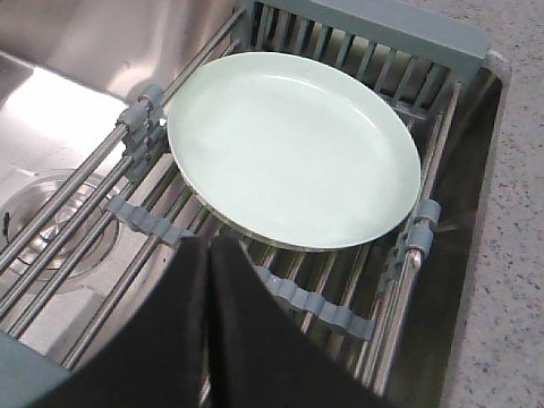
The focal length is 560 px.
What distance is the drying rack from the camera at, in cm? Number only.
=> 41.3
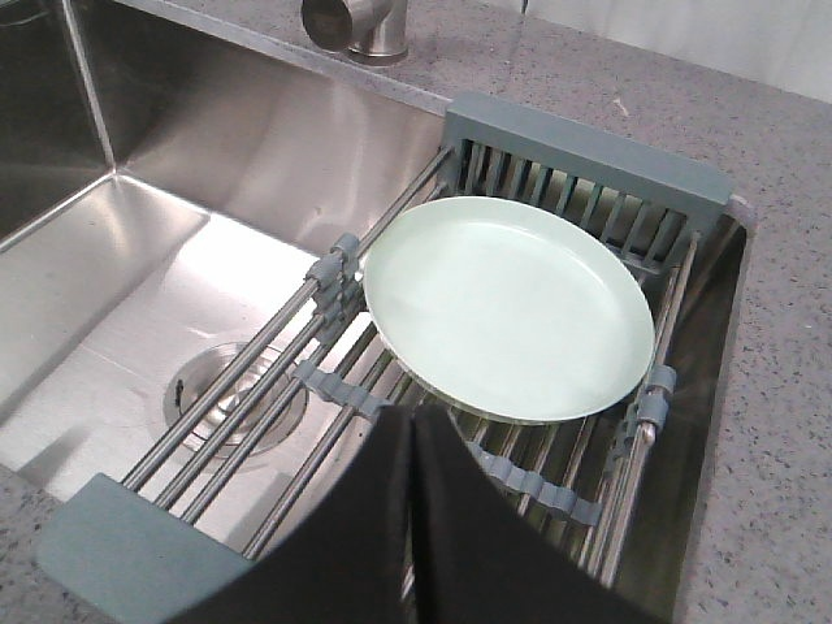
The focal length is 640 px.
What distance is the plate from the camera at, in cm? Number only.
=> 38.5
